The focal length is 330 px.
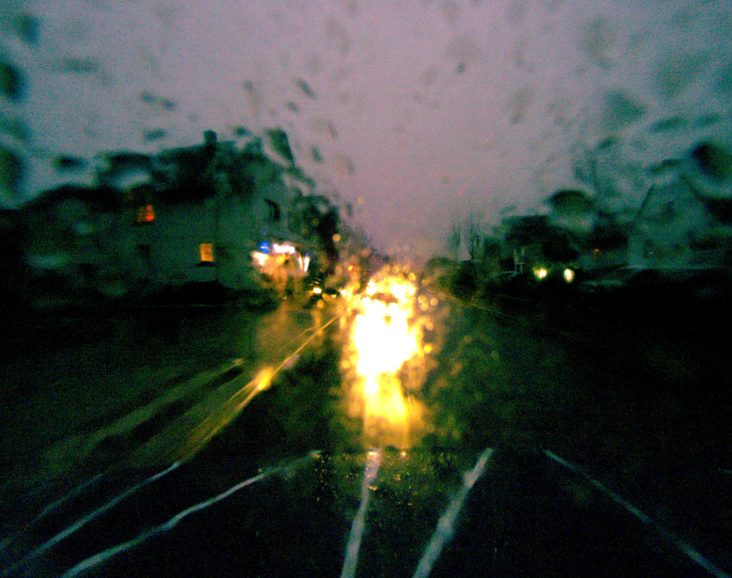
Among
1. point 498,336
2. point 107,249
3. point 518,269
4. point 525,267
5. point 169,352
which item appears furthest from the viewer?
point 518,269

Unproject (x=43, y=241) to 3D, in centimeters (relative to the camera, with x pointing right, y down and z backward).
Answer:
(-2054, -302, -2203)

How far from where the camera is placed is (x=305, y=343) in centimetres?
884

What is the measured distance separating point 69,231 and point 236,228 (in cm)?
1182

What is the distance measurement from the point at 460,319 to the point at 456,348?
5.88m

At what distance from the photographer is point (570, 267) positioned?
38751 mm

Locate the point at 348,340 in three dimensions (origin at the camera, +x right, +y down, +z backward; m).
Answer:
(-0.44, 1.40, -9.11)

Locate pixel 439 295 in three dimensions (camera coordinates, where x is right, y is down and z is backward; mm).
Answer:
(6360, 534, -28507)

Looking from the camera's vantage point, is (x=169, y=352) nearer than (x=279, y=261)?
Yes

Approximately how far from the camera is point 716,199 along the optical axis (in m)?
19.8

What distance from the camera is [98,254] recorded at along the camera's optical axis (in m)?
20.5

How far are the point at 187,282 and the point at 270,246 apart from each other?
6.04 meters

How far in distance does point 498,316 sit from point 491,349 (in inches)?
236

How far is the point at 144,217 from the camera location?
64.5 ft

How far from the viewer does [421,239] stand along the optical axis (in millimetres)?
54210

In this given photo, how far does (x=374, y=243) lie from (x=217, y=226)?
28.2 meters

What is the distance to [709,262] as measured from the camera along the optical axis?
63.9ft

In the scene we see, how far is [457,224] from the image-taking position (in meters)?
29.1

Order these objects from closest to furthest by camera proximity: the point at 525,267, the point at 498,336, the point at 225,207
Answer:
the point at 498,336 < the point at 225,207 < the point at 525,267

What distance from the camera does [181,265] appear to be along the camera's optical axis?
19.8 m

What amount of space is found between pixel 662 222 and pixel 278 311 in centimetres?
2714

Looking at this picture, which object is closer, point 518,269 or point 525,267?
point 525,267
